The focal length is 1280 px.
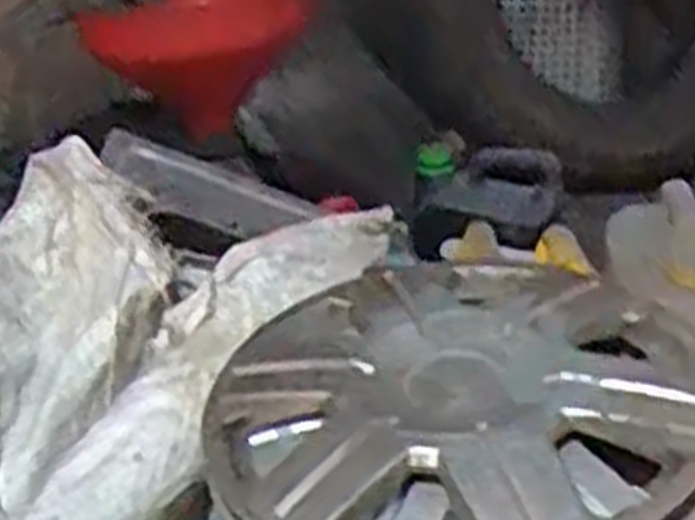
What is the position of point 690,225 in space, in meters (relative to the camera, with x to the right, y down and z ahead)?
(0.379, -0.039, 1.441)

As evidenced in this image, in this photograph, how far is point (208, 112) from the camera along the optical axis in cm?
135.7

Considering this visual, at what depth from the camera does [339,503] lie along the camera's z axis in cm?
80.0

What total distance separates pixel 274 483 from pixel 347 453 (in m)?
0.053

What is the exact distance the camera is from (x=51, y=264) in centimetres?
105.8

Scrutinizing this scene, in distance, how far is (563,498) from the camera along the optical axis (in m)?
0.807

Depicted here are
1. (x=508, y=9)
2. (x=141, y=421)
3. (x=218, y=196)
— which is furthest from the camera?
(x=508, y=9)

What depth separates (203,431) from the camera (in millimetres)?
908

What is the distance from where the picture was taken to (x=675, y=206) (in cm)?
145.6

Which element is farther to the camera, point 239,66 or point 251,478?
point 239,66

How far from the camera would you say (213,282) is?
103.5 cm

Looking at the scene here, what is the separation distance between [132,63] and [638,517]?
0.717 meters

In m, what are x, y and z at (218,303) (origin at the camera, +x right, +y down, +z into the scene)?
(-0.102, 0.034, 1.011)

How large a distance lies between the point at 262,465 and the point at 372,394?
0.089 metres

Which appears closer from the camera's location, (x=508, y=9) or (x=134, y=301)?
(x=134, y=301)

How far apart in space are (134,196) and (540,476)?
418 mm

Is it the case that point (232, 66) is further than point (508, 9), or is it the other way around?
point (508, 9)

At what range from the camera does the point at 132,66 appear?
127.5cm

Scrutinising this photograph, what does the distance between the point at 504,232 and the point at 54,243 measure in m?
0.654

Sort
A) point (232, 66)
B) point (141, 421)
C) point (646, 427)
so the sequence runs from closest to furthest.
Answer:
1. point (646, 427)
2. point (141, 421)
3. point (232, 66)

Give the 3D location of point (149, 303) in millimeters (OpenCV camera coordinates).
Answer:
(-160, 35, 1028)

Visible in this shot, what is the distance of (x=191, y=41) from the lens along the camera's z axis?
1.270 metres

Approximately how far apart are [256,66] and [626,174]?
1394mm
